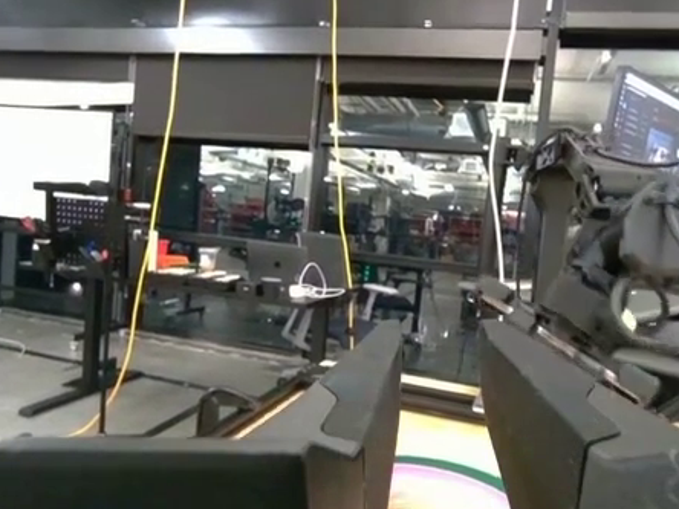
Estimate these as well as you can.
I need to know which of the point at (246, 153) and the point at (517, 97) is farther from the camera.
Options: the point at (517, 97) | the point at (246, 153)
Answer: the point at (246, 153)
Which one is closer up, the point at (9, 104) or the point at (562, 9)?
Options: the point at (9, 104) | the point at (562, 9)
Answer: the point at (562, 9)
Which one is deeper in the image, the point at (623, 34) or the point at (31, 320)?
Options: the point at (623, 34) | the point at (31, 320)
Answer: the point at (31, 320)
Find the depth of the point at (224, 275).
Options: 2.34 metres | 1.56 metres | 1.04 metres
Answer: 2.34 metres
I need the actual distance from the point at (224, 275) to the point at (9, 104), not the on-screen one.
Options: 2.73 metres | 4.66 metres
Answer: 2.73 metres
